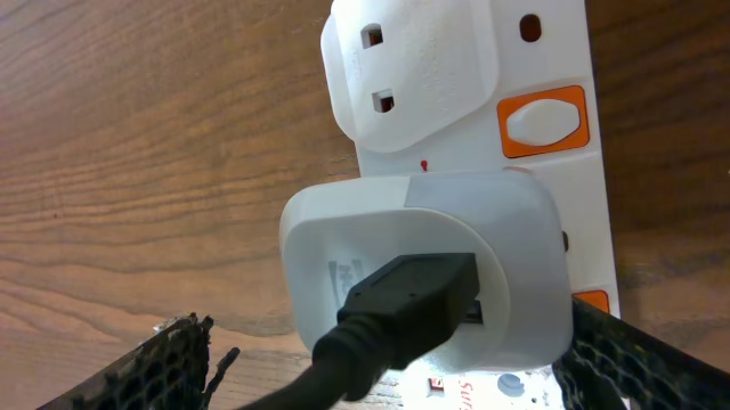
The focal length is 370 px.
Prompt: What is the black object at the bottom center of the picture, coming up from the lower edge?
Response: It is a black power plug with its cord.

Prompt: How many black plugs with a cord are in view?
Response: There is one black plug with a cord.

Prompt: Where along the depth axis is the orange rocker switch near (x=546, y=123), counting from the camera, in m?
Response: 0.093

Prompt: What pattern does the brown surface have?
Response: Wood grain

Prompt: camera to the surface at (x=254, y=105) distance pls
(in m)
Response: 0.159

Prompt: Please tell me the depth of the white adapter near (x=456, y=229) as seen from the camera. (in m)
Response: 0.072

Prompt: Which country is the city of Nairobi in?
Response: Kenya

